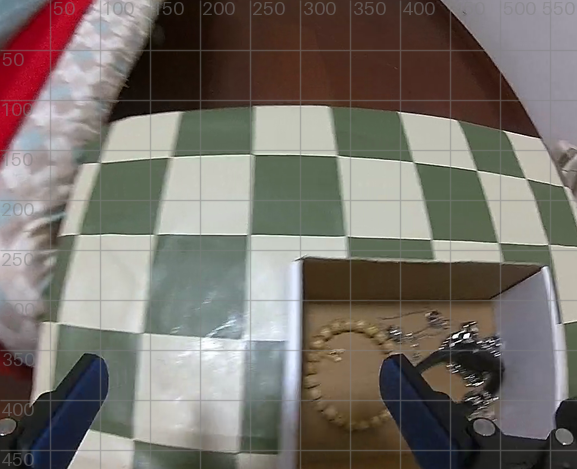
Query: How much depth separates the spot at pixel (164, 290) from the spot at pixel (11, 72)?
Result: 2.7 inches
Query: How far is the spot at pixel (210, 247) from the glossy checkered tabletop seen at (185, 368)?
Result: 3.6 inches
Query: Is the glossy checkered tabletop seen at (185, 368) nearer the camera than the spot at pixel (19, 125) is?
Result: yes
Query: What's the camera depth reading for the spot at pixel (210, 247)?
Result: 9.6 inches
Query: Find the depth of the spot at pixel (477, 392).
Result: 7.8 inches
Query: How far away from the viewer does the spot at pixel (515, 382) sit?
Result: 7.3 inches
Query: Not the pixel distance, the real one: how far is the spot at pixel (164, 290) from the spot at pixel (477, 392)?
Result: 9.7 inches
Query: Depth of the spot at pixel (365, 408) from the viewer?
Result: 7.7 inches
